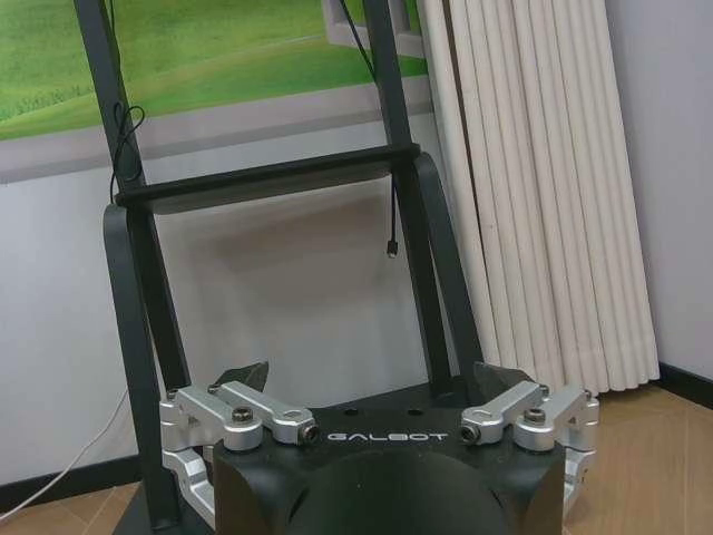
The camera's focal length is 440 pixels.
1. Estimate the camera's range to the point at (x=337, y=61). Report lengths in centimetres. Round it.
Roughly 94 centimetres from the viewpoint.
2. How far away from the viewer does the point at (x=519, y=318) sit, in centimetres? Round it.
Approximately 89 centimetres.
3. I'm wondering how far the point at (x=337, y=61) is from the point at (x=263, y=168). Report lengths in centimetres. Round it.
It's about 43 centimetres.
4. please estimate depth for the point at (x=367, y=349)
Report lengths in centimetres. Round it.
It's 101 centimetres away.
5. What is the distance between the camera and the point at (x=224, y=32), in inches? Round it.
The depth is 36 inches.
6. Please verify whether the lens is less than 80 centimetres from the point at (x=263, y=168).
Yes
